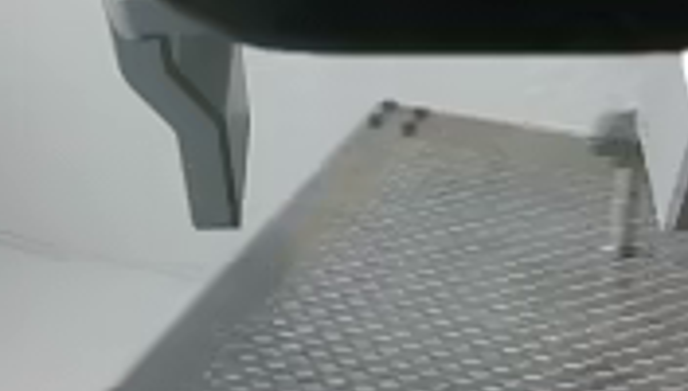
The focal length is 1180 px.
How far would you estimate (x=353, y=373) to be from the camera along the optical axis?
739 mm

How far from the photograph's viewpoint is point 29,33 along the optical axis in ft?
6.048

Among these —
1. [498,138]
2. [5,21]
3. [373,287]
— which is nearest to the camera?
[373,287]

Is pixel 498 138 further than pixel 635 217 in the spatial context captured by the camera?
Yes

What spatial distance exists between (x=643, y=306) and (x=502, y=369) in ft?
0.389

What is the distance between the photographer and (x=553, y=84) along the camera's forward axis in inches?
52.84

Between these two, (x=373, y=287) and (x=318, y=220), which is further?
(x=318, y=220)

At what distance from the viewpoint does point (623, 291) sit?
2.651 feet

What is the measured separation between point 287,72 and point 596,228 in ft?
2.799

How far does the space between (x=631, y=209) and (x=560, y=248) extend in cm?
7.9

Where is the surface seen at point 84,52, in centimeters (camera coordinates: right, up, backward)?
(-39.6, 21.8, -181.1)

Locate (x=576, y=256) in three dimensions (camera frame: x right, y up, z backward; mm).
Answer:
(166, -43, -846)

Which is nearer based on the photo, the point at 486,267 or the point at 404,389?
the point at 404,389

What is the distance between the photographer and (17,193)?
6.681 ft

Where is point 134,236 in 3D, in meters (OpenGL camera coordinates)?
(-0.344, -0.067, -1.966)

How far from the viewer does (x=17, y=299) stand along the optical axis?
1.971m

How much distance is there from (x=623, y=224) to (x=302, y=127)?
0.864 meters

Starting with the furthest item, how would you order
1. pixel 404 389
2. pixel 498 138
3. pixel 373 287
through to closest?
pixel 498 138 → pixel 373 287 → pixel 404 389

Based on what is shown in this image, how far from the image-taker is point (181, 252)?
1938 mm

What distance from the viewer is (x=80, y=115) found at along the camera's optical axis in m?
1.881

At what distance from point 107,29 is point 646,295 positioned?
1.158m

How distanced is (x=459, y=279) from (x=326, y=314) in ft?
0.325

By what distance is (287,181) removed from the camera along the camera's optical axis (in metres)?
1.757
